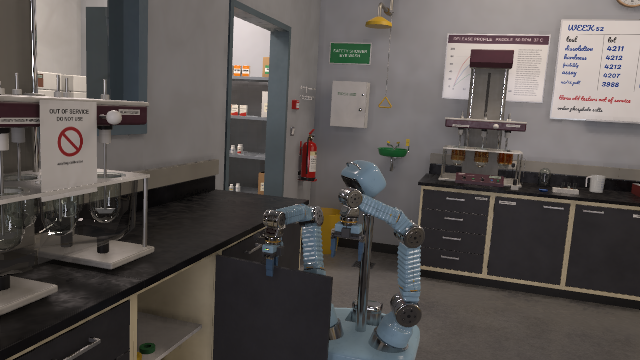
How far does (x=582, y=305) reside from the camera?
162.02 inches

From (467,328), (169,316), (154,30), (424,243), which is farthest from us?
(424,243)

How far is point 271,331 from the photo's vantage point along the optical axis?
208.7cm

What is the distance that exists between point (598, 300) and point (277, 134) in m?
3.075

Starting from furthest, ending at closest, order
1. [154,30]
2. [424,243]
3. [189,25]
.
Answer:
[424,243]
[189,25]
[154,30]

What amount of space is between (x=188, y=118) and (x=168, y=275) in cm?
147.4

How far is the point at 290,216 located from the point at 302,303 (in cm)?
35.7

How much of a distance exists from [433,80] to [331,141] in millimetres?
1214

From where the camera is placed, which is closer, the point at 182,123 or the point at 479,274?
the point at 182,123

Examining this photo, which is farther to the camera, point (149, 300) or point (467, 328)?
point (467, 328)

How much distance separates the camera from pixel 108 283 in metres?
1.587

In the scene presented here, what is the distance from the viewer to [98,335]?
4.908 feet

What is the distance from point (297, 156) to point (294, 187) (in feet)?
1.013

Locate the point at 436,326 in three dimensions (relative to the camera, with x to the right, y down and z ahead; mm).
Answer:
(821, 1032, 3540)

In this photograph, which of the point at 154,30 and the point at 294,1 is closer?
the point at 154,30

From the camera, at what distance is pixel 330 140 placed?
5.351 metres

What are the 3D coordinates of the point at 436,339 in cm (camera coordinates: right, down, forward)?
(77.3, 105.9, 333.4)

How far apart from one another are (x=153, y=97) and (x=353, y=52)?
2.892 metres

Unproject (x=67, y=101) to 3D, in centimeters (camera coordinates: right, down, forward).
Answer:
(-72.9, -22.7, 145.0)

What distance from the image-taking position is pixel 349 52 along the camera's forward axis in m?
5.167

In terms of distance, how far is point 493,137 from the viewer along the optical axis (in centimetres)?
467.2

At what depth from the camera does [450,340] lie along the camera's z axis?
3332 mm

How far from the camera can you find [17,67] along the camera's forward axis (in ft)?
5.531
